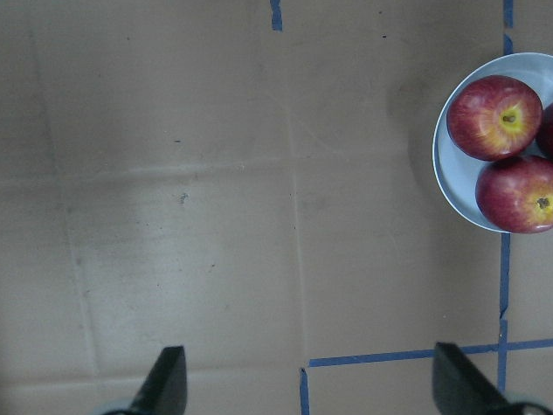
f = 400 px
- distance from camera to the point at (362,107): 42 centimetres
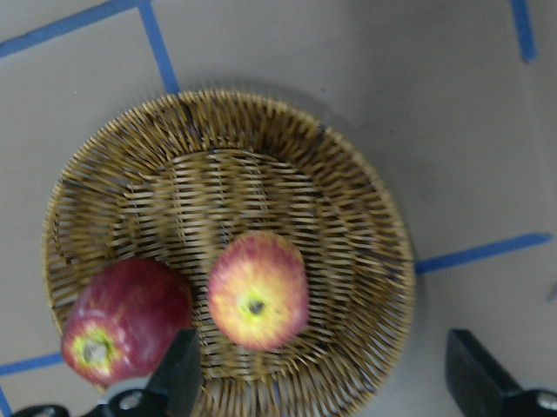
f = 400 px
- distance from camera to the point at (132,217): 28 centimetres
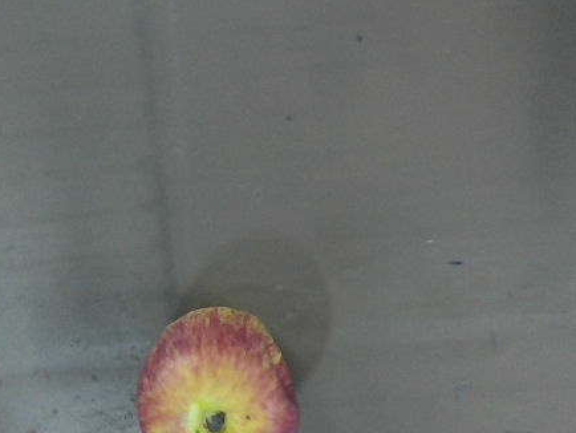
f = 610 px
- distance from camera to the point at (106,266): 28 centimetres
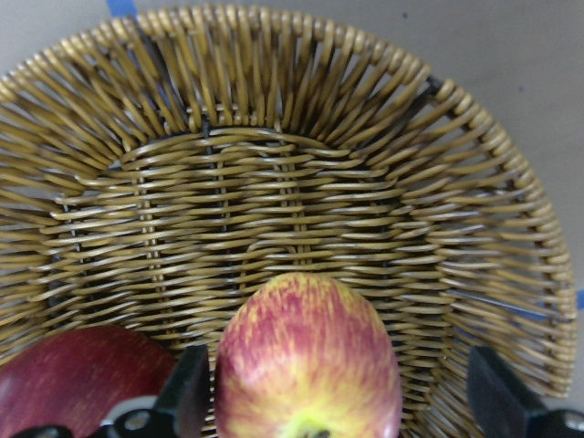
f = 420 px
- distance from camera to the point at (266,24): 13 centimetres
